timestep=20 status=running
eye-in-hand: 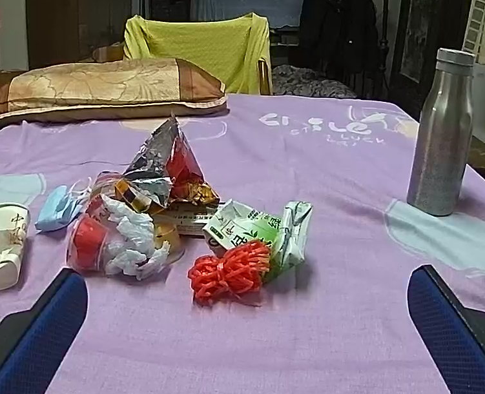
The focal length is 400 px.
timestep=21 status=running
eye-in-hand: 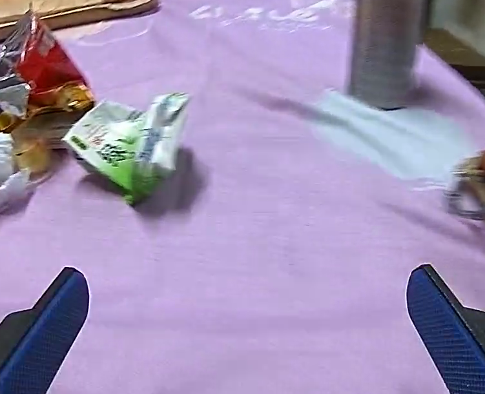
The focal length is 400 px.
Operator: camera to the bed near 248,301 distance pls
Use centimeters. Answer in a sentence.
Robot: The bed near 248,301 lies at roughly 21.2 cm from the camera.
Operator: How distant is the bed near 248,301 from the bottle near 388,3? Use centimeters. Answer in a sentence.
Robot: Measured in 3D, the distance from the bottle near 388,3 to the bed near 248,301 is 29.6 cm.
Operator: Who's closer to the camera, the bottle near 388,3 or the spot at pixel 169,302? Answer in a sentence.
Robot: Of the bottle near 388,3 and the spot at pixel 169,302, the camera is closer to the spot at pixel 169,302.
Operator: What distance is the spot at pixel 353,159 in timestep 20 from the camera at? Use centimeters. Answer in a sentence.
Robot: The spot at pixel 353,159 in timestep 20 sits 64.5 cm from the camera.
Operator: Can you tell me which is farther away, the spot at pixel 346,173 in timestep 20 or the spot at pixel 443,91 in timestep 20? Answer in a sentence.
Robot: Given the spot at pixel 346,173 in timestep 20 and the spot at pixel 443,91 in timestep 20, the farther one from the lens is the spot at pixel 346,173 in timestep 20.
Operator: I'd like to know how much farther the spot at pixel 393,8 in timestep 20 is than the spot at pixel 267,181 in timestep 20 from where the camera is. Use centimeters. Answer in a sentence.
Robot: The spot at pixel 393,8 in timestep 20 is more remote from the camera than the spot at pixel 267,181 in timestep 20 by 168.0 cm.
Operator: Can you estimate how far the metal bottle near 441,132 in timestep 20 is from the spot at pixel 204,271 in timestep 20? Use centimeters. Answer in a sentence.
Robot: The Euclidean distance from the spot at pixel 204,271 in timestep 20 to the metal bottle near 441,132 in timestep 20 measures 32.5 cm.
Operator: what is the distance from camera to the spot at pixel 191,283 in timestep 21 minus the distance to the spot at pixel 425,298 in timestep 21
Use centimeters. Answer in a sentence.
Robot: The front-to-back separation from the spot at pixel 425,298 in timestep 21 back to the spot at pixel 191,283 in timestep 21 is 12.3 cm.
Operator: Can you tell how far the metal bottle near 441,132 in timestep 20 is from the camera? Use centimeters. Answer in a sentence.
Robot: The camera sees the metal bottle near 441,132 in timestep 20 at a depth of 43.9 cm.
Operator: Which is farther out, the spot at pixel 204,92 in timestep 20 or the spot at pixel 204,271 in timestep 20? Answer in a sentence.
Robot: Between the spot at pixel 204,92 in timestep 20 and the spot at pixel 204,271 in timestep 20, the more distant from the lens is the spot at pixel 204,92 in timestep 20.
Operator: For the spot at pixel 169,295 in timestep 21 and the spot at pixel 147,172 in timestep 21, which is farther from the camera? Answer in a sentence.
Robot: Ranking the spot at pixel 169,295 in timestep 21 and the spot at pixel 147,172 in timestep 21 by depth, the farther comes out as the spot at pixel 147,172 in timestep 21.
